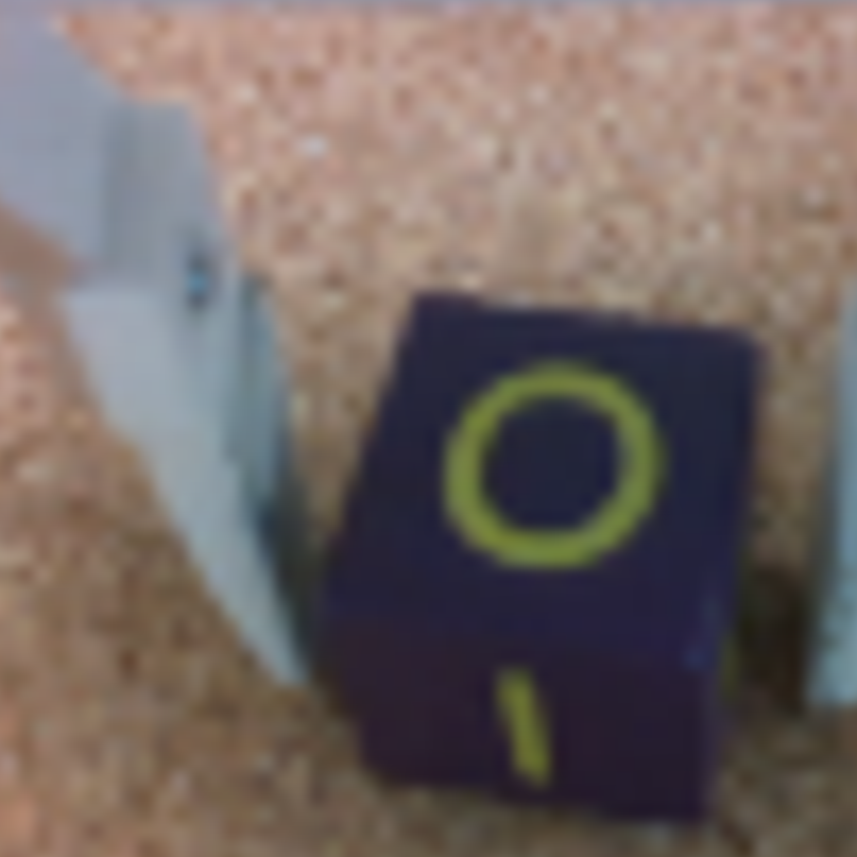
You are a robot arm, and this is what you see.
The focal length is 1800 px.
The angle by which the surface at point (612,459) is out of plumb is 87 degrees.
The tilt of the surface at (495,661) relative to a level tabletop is 87 degrees.
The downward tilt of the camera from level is 53 degrees.
